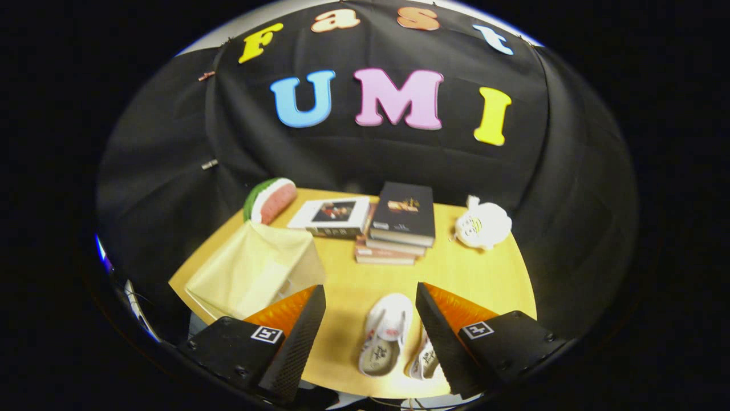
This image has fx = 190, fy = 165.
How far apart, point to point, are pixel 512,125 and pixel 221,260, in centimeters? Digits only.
115.8

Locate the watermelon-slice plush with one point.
271,200

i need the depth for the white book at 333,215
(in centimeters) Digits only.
58.5

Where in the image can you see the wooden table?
485,279

